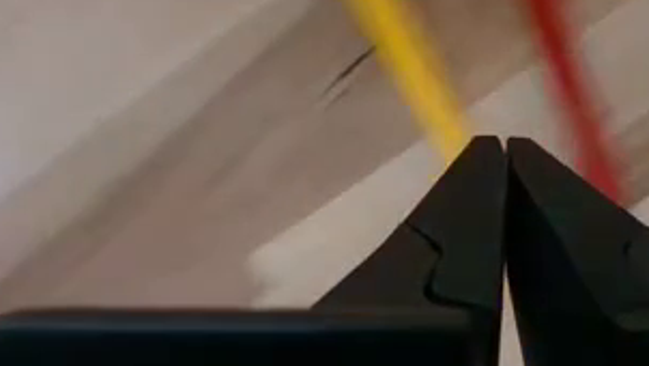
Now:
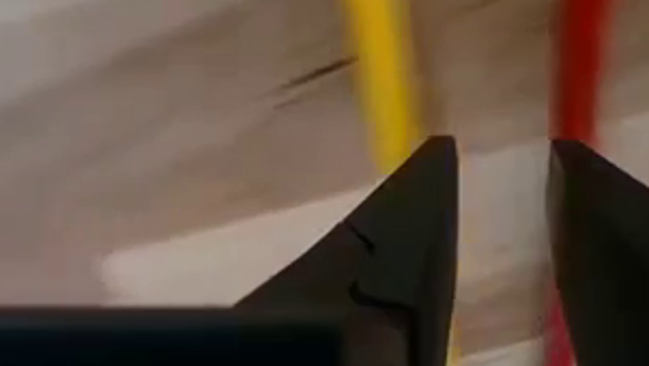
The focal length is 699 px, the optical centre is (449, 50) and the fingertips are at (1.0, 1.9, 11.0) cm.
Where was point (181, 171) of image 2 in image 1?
[283, 170]
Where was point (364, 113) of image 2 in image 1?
[396, 84]
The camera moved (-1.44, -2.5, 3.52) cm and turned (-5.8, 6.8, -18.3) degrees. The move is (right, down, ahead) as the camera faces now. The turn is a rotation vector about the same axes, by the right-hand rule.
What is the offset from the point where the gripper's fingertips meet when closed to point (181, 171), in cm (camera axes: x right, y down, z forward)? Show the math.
Same point in image 1: (283, 170)
Lens distortion: small
Without the rotation = (283, 170) rotated by (5.8, -6.8, 18.3) degrees = (176, 29)
Parallax in y = 29 − 171 = -142 px
Pixels from centre = 29 − 50 = -21 px
Depth = (focal length × move down − pixels from centre × move ahead) ÷ parallax = (699 × (-2.5) − (-21) × 3.52) ÷ (-142) = (-1747.5 − (-73.92)) ÷ (-142) = -1673.58 ÷ (-142) = 11.8 cm
Right of the camera = (x − centre x) × depth ÷ focal length = (181 − 449) × 11.8 ÷ 699 = -4.5 cm
Down from the camera = (y − centre y) × depth ÷ focal length = (171 − 50) × 11.8 ÷ 699 = 2.0 cm
Offset = (right, down, depth) − fingertips = (-4.5, 2.0, 11.8) − (1.0, 1.9, 11.0) = (-5.5, 0.1, 0.8) cm
Between the fingers? no
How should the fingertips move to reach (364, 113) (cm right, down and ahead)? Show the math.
Same point in image 1: (396, 84)
Lens distortion: small
Without the rotation = (396, 84) rotated by (5.8, -6.8, 18.3) degrees = (316, -18)
Parallax in y = -18 − 113 = -131 px
Pixels from centre = -18 − 50 = -68 px
Depth = (focal length × move down − pixels from centre × move ahead) ÷ parallax = (699 × (-2.5) − (-68) × 3.52) ÷ (-131) = (-1747.5 − (-239.36)) ÷ (-131) = -1508.14 ÷ (-131) = 11.5 cm
Right of the camera = (x − centre x) × depth ÷ focal length = (364 − 449) × 11.5 ÷ 699 = -1.4 cm
Down from the camera = (y − centre y) × depth ÷ focal length = (113 − 50) × 11.5 ÷ 699 = 1.0 cm
Offset = (right, down, depth) − fingertips = (-1.4, 1.0, 11.5) − (1.0, 1.9, 11.0) = (-2.4, -0.9, 0.5) cm
Between the fingers? maybe
